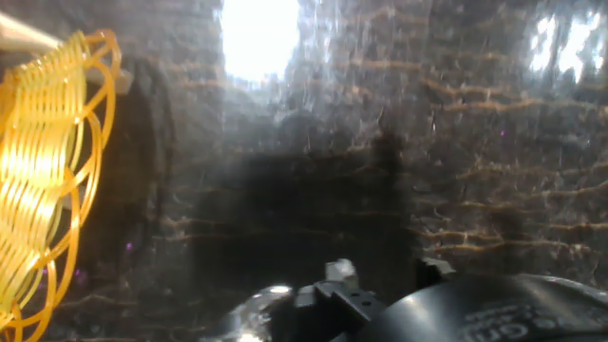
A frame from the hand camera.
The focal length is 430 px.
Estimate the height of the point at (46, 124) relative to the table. About 0.177 meters
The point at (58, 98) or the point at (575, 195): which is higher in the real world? The point at (58, 98)
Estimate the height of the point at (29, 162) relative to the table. About 0.183 meters
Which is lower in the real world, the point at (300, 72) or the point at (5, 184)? The point at (300, 72)
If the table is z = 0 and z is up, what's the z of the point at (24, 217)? About 0.193 meters
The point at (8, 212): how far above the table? About 0.187 meters
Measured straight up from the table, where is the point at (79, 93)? About 0.170 meters
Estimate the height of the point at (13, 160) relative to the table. About 0.178 meters
